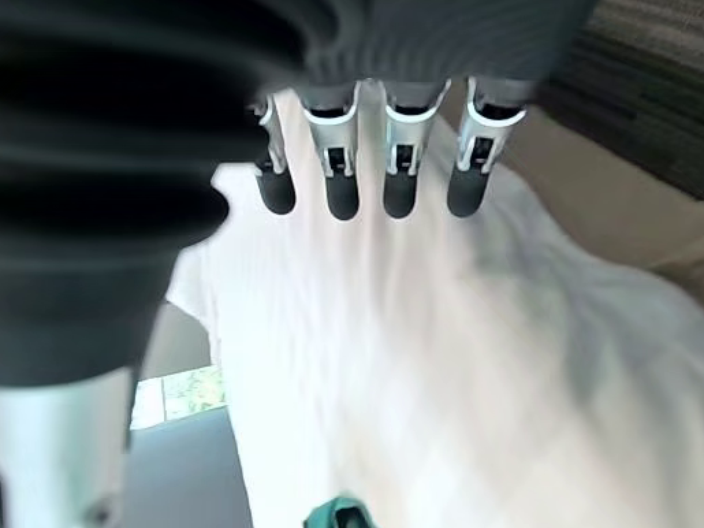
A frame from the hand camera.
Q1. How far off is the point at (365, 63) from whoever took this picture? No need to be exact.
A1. 8 centimetres

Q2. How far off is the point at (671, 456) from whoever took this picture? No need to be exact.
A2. 17 centimetres

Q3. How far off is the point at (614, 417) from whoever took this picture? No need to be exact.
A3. 18 centimetres

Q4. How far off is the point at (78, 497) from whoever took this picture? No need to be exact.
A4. 8 centimetres

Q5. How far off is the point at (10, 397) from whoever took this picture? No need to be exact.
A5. 6 centimetres

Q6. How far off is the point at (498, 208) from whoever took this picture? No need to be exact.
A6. 26 centimetres

